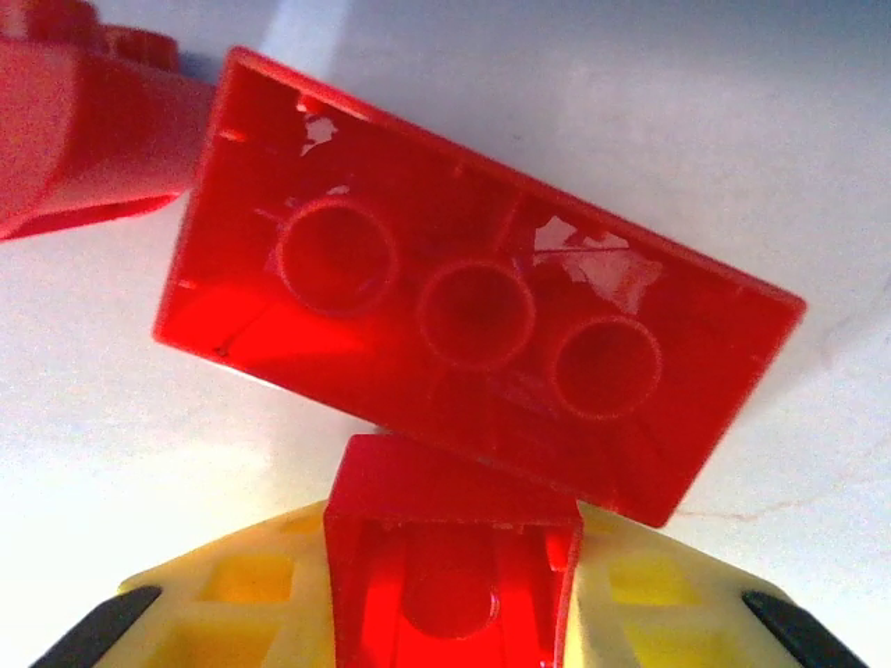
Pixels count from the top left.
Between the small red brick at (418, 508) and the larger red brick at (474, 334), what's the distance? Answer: 2.3 centimeters
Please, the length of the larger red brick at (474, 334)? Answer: 6.7 centimeters
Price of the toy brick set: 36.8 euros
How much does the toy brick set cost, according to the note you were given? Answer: The toy brick set costs 36.8 euros.
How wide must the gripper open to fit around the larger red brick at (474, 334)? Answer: 3.2 centimeters
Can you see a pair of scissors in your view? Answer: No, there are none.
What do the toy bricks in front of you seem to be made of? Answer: They seem to be made of plastic.
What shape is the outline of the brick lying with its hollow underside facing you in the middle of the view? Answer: Its outline is a rectangle.
